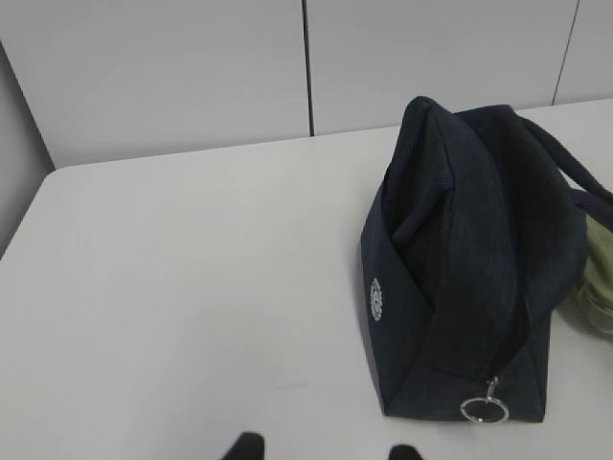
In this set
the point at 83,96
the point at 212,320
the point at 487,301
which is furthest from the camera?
the point at 83,96

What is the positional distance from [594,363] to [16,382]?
1.651 ft

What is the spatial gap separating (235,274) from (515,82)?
52.1 cm

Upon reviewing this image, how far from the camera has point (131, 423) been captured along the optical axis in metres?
0.391

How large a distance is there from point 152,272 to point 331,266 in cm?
19.2

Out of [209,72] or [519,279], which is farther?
[209,72]

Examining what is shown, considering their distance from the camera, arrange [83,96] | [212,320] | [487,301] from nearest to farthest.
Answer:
[487,301] → [212,320] → [83,96]

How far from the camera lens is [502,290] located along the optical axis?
0.976 feet

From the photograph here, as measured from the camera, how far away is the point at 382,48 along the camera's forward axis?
2.138 ft

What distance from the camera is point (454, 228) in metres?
0.307

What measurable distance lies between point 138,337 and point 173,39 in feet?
1.224

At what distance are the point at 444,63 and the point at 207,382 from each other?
1.755 feet

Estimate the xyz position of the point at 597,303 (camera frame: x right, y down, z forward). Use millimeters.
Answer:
(249, 76, 408)

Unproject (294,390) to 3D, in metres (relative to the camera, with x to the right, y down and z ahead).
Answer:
(-0.010, 0.149, 0.401)

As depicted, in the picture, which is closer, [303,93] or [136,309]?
[136,309]

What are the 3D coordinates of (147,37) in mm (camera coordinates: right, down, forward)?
(-200, -223, 599)

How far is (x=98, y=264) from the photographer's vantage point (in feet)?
1.712

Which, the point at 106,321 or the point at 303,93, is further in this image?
the point at 303,93

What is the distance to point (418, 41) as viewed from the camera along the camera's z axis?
65.2cm

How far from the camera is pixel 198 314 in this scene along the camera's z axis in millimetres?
464

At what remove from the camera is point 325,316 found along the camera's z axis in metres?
0.452

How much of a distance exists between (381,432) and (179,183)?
1.296 ft

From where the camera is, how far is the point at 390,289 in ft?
1.234
